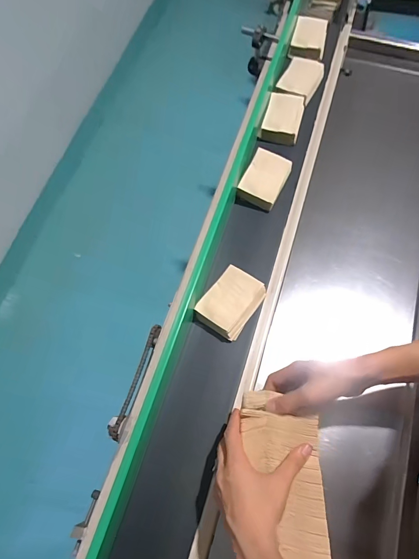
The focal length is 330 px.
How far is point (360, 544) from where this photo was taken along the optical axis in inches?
18.37

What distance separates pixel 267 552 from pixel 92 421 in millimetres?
1155

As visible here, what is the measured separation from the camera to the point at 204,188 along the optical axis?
6.292 feet

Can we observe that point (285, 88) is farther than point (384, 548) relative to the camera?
Yes

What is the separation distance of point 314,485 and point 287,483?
51 millimetres

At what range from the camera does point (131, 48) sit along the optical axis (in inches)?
66.92

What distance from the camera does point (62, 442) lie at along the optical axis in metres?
1.174

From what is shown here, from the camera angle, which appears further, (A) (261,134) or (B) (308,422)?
(A) (261,134)

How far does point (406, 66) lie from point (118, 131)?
1235 millimetres

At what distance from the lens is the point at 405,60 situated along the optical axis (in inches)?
32.59

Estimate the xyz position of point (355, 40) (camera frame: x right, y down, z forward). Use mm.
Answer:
(338, -497, 835)

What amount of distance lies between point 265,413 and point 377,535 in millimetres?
368

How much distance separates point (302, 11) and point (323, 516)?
103.6 centimetres

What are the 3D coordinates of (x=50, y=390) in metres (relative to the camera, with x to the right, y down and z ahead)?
(-0.579, 0.447, 1.228)

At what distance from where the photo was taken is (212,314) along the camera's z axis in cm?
51.2

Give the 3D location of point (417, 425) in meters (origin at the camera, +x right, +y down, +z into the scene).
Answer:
(0.330, 0.236, 0.446)

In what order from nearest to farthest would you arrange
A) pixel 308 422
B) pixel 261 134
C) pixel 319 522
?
pixel 319 522
pixel 308 422
pixel 261 134

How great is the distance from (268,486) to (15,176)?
1996mm

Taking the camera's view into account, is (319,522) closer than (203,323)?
Yes

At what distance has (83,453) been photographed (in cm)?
118.5

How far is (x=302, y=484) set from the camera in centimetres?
33.7

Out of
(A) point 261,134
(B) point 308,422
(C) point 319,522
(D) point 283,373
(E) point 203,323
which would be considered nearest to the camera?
(C) point 319,522

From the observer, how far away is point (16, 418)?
1.151 metres
